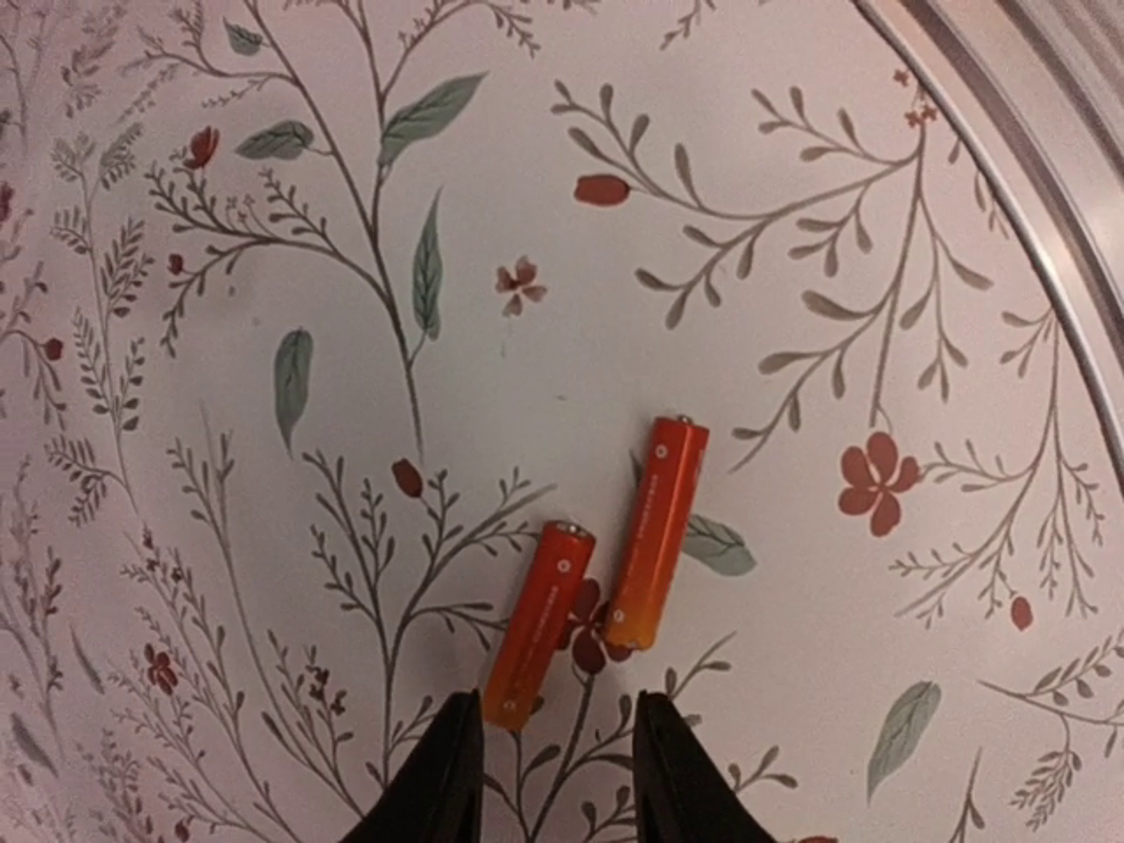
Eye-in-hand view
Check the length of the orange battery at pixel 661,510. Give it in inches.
1.7 in
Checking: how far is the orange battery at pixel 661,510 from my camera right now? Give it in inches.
4.1 in
